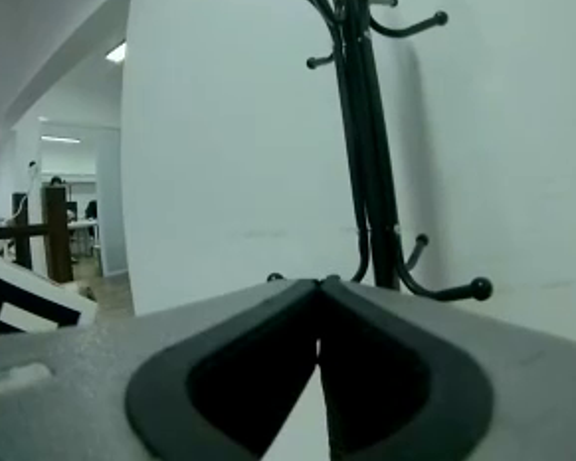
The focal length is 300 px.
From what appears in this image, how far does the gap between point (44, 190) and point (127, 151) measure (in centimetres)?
129.9

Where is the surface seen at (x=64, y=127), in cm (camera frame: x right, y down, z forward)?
(-333.0, -125.8, 373.1)

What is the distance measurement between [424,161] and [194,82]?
746 mm

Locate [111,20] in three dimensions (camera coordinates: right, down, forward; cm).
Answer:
(-104.7, -108.8, 128.6)

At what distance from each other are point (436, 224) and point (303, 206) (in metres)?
0.303

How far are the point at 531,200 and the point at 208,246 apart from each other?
82.8 centimetres

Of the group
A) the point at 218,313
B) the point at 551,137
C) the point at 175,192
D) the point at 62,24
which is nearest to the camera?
the point at 218,313

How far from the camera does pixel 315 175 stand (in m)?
0.689

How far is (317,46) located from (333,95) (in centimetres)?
14.1

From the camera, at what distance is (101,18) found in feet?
4.138

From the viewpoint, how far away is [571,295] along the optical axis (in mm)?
458

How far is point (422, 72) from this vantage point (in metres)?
0.519

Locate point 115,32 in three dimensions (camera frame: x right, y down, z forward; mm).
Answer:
(-1084, -1092, 1405)

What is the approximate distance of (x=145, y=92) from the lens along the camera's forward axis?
40.55 inches

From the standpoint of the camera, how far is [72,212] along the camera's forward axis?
167.94 inches

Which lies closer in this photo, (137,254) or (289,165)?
(289,165)

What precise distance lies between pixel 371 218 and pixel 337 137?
0.349 m

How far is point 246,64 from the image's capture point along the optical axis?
74.8 centimetres

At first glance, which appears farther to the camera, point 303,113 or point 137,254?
point 137,254

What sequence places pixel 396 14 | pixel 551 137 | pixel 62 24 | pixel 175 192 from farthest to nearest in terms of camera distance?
pixel 62 24
pixel 175 192
pixel 396 14
pixel 551 137

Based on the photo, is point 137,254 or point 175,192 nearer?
point 175,192

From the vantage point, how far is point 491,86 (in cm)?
45.5

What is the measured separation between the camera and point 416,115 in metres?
0.547
